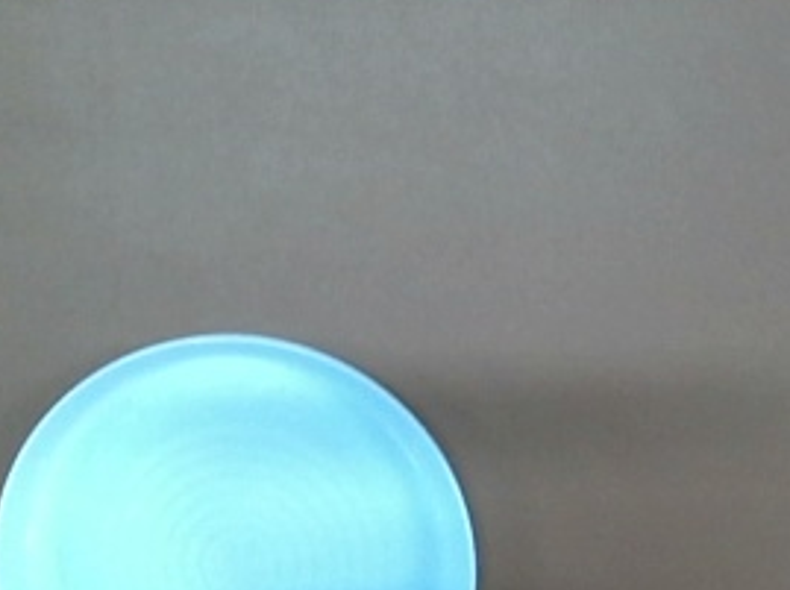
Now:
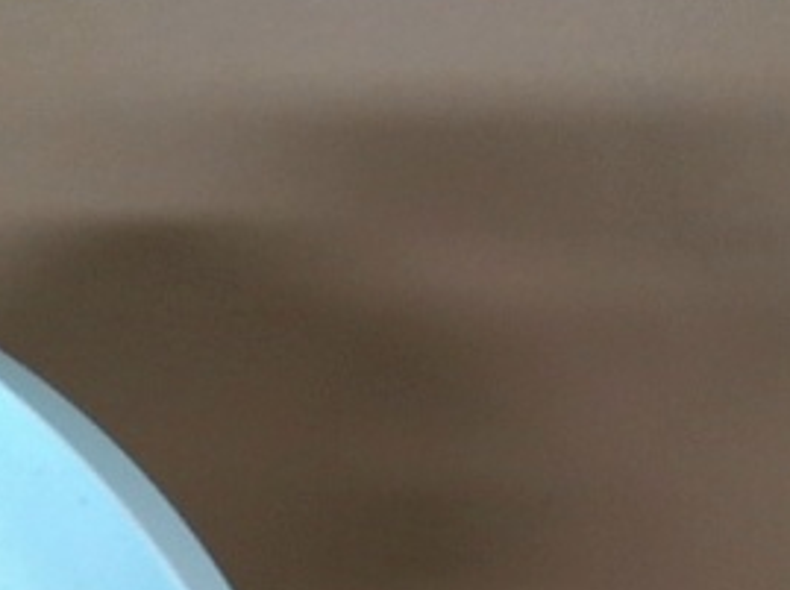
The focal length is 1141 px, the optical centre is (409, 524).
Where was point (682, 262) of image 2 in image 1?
[596, 424]
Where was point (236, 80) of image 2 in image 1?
[291, 311]
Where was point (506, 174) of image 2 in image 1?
[473, 368]
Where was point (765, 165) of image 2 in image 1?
[646, 358]
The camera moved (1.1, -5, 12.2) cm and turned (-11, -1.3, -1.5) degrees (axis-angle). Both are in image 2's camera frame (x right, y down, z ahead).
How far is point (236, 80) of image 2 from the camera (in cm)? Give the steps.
In image 1: (291, 311)
Lens distortion: small
With the camera's turn undone = (291, 311) rotated by (11, 1.3, 1.5) degrees = (320, 71)
Shift in x = 320 - 236 = 84 px
Pixels from centre = 320 - 409 = -89 px
Depth = (focal length * move right - pixels from centre * move ahead) / shift = (1141 * 1.1 - (-89) * 12.2) / 84 = (1255.1 - (-1085.8)) / 84 = 2340.9 / 84 = 27.9 cm
